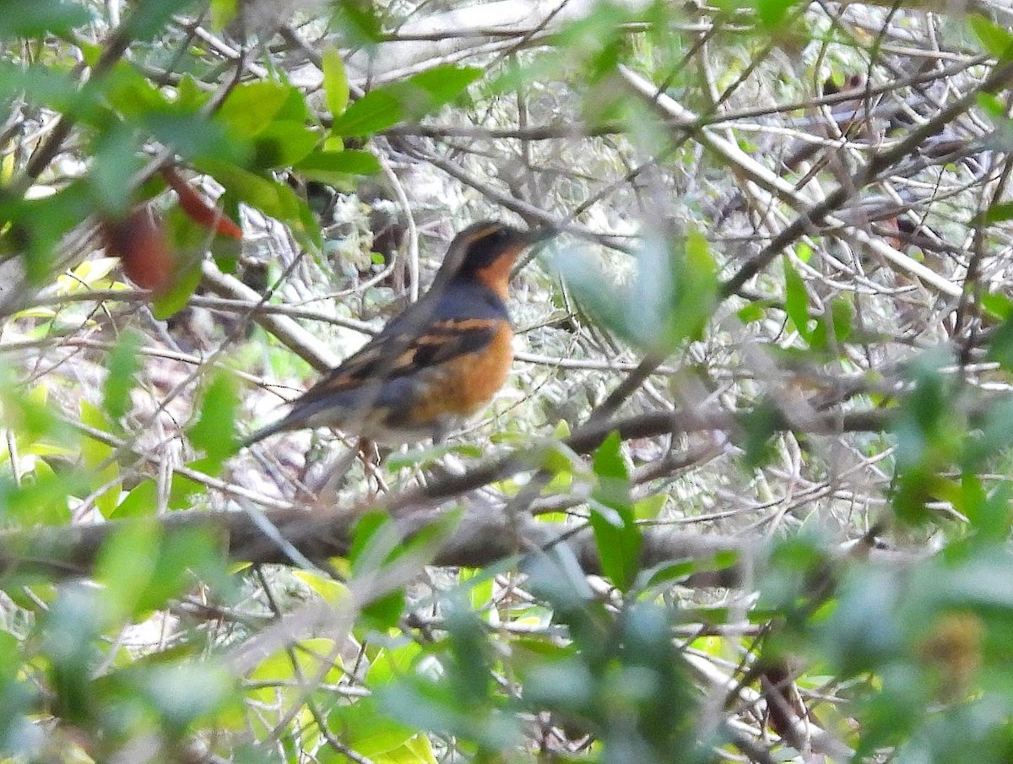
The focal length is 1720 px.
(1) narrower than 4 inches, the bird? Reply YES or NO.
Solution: YES
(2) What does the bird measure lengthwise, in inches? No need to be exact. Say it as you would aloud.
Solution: nine inches
